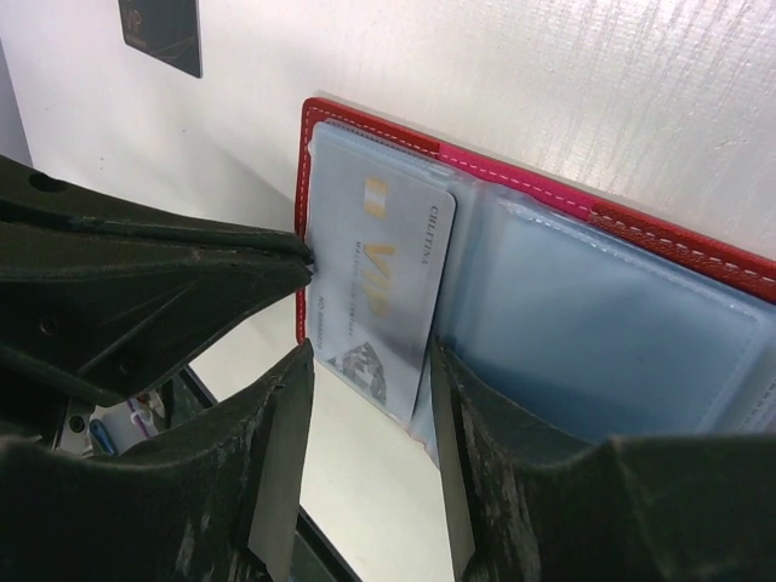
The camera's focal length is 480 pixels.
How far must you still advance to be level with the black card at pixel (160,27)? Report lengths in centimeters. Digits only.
15.7
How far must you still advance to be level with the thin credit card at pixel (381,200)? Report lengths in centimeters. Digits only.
3.1
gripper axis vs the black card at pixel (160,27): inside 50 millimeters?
No
